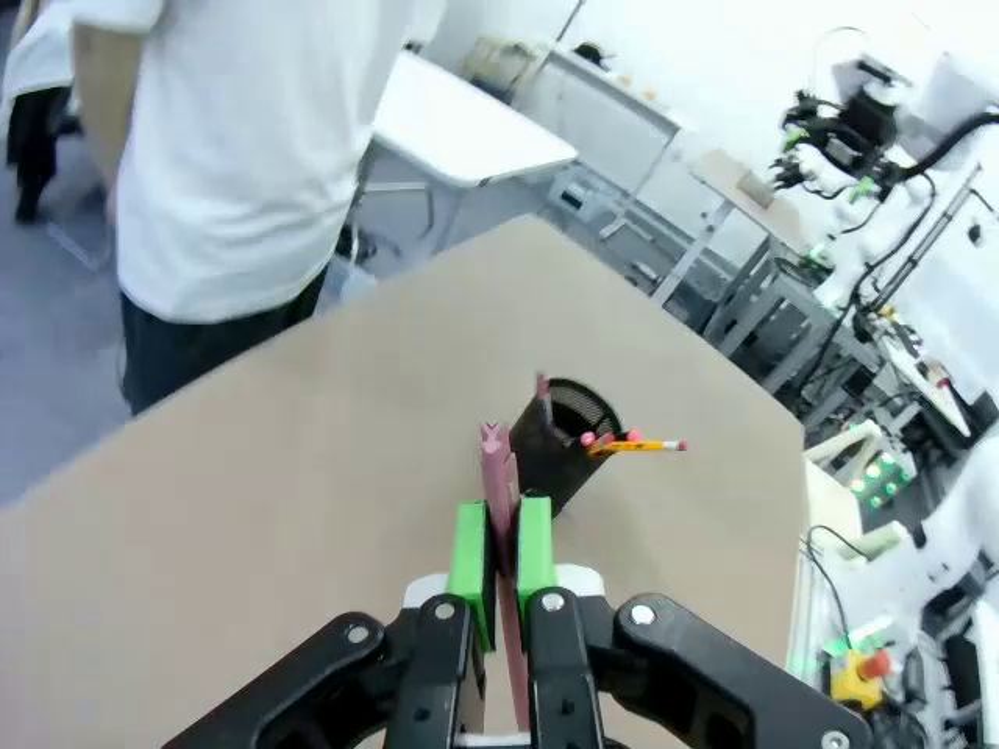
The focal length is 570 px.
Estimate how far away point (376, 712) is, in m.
0.102
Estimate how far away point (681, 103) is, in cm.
355.7
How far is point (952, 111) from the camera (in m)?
0.493
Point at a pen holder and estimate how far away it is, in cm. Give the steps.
Position in the image: (556, 467)
Edge pixels: (522, 415), (595, 470)
Size in pixels = √((595 − 522)² + (470 − 415)²) = 91 px
Actual size ≈ 7.4 cm
Distance = focal length × actual size / size in pixels = 570 × 7.4 / 91 = 46.4 cm
